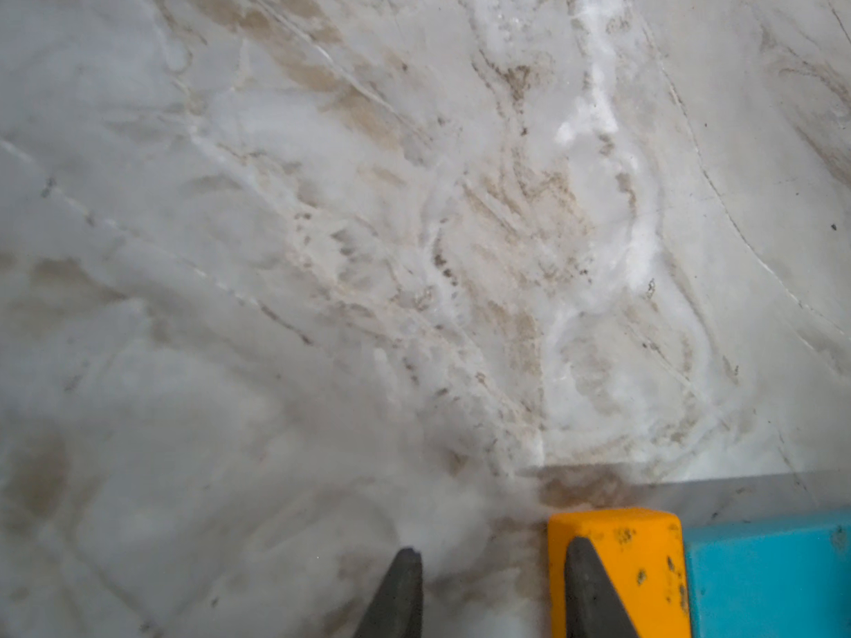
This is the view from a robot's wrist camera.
How far past the fingertips, in the pointing direction, is the orange block located at (639, 566)? Tell me briefly.
=> 0.6cm.
Lateral offset, tool tip to the orange block located at (639, 566)? Tell me briefly.
=> For the orange block located at (639, 566): 3.6cm to the right.
